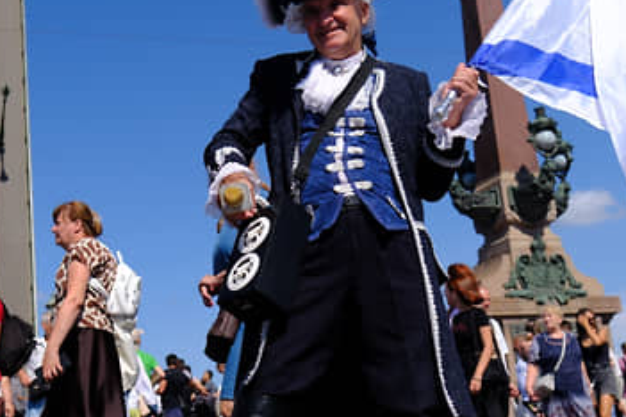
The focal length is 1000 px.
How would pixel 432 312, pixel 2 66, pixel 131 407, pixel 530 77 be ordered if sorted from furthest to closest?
pixel 2 66, pixel 131 407, pixel 530 77, pixel 432 312

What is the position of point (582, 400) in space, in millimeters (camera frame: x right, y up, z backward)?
(2303, -1640, -8887)

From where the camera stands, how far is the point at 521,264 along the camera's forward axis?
619 inches

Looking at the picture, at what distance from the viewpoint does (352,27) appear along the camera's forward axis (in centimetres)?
280

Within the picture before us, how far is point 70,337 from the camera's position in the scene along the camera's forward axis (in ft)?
16.5

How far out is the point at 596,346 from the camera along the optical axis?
9806 mm

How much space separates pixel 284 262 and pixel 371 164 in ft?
1.28

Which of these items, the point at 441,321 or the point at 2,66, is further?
the point at 2,66

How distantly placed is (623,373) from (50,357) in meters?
10.2

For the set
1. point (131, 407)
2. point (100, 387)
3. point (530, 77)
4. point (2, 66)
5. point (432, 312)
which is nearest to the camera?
point (432, 312)

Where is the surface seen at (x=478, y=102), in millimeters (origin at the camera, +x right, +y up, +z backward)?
(443, 286, -2716)

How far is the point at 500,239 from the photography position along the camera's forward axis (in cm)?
1616

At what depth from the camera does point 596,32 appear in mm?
3187

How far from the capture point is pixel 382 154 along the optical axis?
2.64 metres

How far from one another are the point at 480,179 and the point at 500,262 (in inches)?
68.8

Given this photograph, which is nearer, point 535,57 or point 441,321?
point 441,321

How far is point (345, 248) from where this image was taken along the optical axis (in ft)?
8.22

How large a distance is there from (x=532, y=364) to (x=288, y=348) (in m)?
7.39

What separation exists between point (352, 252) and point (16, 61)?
2195 centimetres

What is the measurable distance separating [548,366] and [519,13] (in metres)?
6.35

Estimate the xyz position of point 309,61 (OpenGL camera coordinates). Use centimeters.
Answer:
(-1, 42, -284)

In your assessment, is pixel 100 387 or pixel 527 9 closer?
pixel 527 9

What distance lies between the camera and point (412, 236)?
259 centimetres
